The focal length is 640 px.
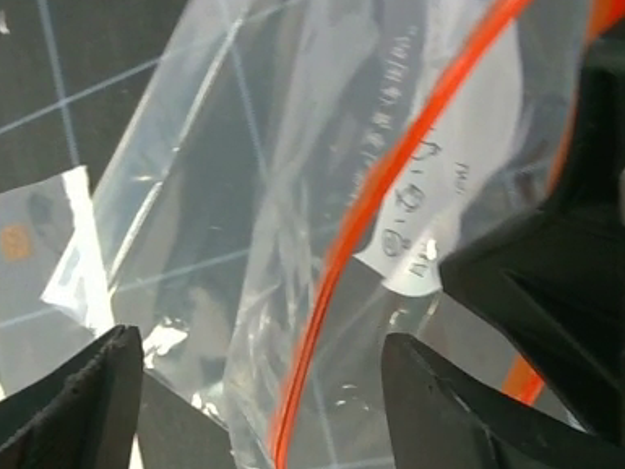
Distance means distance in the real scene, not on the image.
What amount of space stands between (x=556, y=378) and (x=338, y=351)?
13.0 centimetres

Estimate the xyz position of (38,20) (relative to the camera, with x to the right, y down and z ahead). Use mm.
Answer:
(-153, -119, 352)

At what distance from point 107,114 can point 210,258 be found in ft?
0.320

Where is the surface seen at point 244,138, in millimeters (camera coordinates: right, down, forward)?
(-33, -46, 309)

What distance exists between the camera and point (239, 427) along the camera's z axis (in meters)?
0.303

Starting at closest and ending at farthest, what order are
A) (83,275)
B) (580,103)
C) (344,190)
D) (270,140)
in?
(580,103), (344,190), (270,140), (83,275)

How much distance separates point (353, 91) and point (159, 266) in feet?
0.424

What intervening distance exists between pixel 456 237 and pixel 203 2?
19.3 centimetres

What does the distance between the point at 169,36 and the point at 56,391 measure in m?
0.262

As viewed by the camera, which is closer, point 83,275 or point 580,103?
point 580,103

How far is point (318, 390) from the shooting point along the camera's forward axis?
0.291 m

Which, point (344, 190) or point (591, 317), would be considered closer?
point (591, 317)

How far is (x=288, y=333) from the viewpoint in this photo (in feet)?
0.933

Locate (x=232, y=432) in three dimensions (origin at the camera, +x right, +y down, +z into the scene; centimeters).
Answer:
(-3.9, 9.6, 30.4)

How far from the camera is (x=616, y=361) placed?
142 millimetres

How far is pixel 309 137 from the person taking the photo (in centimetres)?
29.3

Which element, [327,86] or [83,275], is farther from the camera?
[83,275]

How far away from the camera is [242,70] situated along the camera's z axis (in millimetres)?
310

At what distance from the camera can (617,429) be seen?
0.490 ft

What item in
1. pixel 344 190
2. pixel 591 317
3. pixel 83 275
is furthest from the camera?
pixel 83 275

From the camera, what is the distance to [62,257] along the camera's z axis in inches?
13.36

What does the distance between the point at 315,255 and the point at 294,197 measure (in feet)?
0.103

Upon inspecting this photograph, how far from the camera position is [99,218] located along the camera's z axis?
0.333 meters
